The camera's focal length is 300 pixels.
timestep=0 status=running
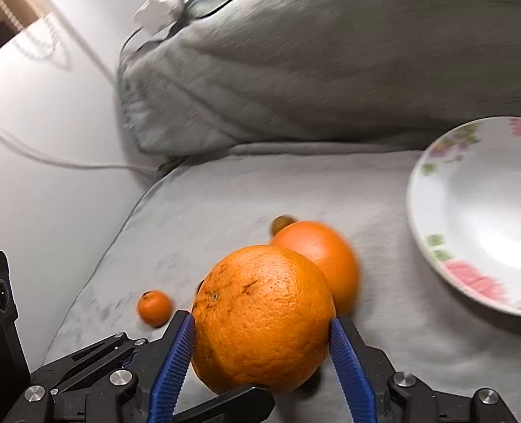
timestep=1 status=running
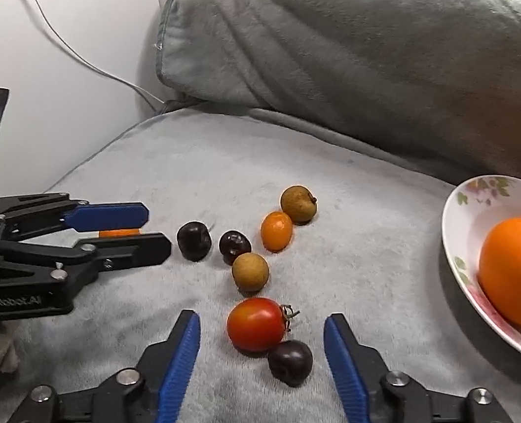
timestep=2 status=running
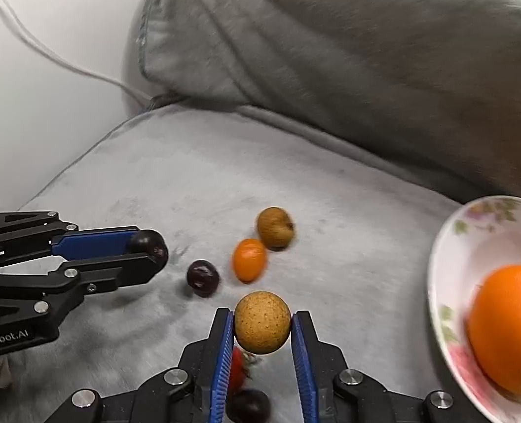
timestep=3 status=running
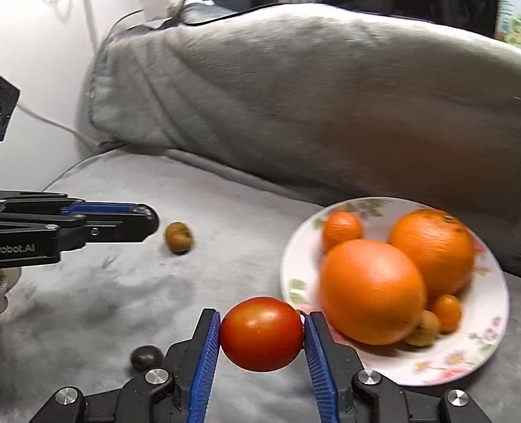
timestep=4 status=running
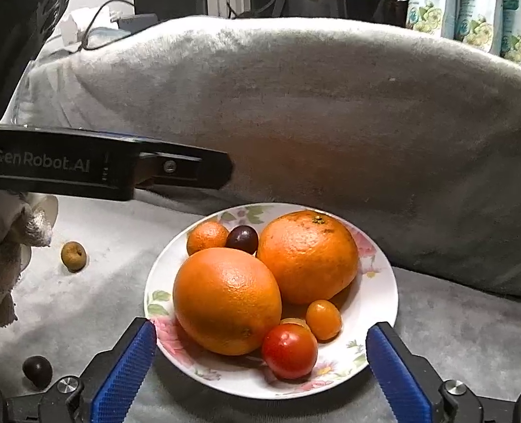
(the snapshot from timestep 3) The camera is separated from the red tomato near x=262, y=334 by 10.0 centimeters.
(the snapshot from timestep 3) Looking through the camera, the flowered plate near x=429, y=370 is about 14.1 centimeters away.
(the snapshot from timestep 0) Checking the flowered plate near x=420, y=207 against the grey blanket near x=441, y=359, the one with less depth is the grey blanket.
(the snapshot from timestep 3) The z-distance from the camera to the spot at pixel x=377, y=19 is 19.9 centimeters.
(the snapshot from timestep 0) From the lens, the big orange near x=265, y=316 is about 10.3 centimeters away.
